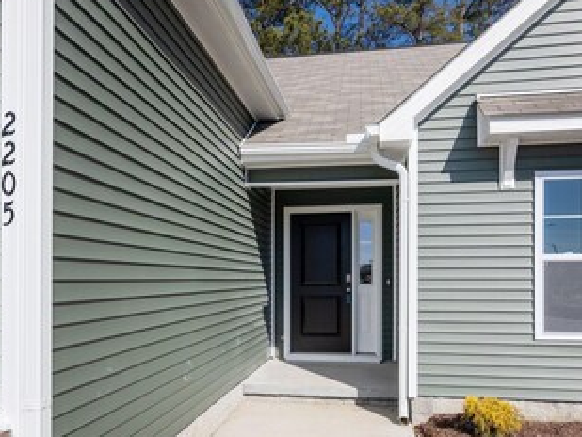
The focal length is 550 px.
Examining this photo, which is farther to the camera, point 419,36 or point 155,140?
point 419,36

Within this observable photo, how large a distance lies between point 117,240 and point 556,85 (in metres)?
4.28

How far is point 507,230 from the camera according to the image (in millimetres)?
5295

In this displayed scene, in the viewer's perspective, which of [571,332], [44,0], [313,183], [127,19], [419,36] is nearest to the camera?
[44,0]

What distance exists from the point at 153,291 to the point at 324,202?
14.1ft

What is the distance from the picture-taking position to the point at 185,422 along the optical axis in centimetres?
419

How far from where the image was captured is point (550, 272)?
522cm

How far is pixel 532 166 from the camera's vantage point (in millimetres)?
5290

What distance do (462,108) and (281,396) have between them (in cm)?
354

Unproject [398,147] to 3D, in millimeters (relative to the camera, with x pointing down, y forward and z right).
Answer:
(-664, 5583, 1031)

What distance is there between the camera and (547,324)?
5.18 meters

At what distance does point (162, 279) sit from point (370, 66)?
22.8 feet

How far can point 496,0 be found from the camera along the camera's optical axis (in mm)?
16872

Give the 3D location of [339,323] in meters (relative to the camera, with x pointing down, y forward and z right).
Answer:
(1.48, 7.61, 0.67)

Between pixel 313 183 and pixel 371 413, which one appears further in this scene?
pixel 313 183

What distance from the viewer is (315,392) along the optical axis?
5.96 m

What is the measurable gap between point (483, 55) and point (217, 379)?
3.92 meters

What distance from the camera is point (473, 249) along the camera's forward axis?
532cm

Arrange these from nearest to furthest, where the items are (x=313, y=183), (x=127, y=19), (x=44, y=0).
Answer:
(x=44, y=0) → (x=127, y=19) → (x=313, y=183)

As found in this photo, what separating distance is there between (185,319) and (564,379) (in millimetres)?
3501

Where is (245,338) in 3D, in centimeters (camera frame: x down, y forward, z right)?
(142, 632, -54)

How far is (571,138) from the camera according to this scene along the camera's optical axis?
5.19m

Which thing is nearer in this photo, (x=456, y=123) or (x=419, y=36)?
(x=456, y=123)
